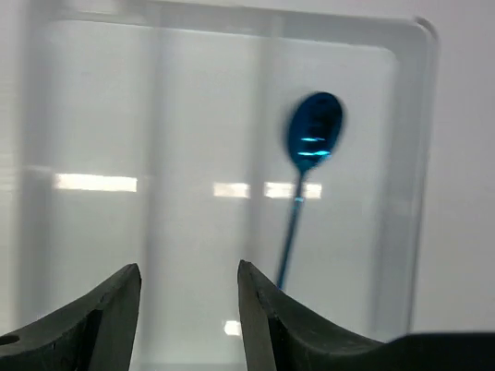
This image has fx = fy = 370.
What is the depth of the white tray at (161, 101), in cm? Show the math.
Physical size ~ 29.5 cm
Edge pixels: (22, 192), (419, 219)
Size in pixels = sqrt((419 - 22)**2 + (219 - 192)**2) = 398 px
Distance = focal length * physical size / size in pixels = 370 * 29.5 / 398 = 27.4 cm
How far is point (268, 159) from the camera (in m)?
0.264
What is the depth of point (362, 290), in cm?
27.6
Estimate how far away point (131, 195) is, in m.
0.262
